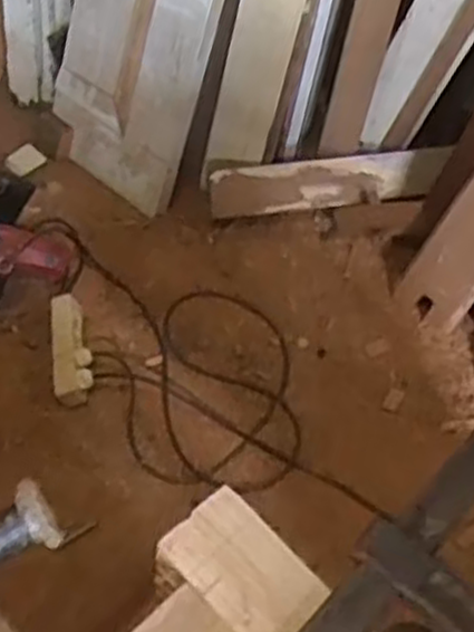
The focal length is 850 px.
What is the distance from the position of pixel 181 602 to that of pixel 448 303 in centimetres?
110.7

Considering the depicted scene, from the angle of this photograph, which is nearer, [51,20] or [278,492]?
[278,492]

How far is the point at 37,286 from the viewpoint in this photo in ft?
5.060

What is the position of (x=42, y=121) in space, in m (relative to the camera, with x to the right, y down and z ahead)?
(-0.412, -0.412, 1.756)

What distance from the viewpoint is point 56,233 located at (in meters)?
1.560

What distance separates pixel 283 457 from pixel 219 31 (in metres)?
0.725

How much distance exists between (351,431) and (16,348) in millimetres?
591

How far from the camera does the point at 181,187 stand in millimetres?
1661

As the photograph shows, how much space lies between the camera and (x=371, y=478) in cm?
142.5

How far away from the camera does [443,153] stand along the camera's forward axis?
1.699 meters

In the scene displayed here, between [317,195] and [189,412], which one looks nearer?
[189,412]

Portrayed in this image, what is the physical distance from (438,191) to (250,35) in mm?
495

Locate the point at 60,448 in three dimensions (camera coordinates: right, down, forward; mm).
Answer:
(-292, 216, 1425)

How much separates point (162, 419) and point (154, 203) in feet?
1.459

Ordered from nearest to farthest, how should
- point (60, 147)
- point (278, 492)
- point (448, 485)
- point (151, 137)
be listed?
point (448, 485)
point (278, 492)
point (151, 137)
point (60, 147)

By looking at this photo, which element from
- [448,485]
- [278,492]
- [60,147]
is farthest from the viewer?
[60,147]

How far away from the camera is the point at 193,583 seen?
1.829 feet

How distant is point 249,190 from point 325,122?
0.238 m

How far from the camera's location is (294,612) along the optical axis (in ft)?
1.803

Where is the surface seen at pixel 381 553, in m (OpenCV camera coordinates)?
(0.088, 0.143, 0.553)

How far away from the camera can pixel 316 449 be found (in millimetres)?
1456

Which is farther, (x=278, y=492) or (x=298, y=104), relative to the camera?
(x=298, y=104)

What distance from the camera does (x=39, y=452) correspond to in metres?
1.414
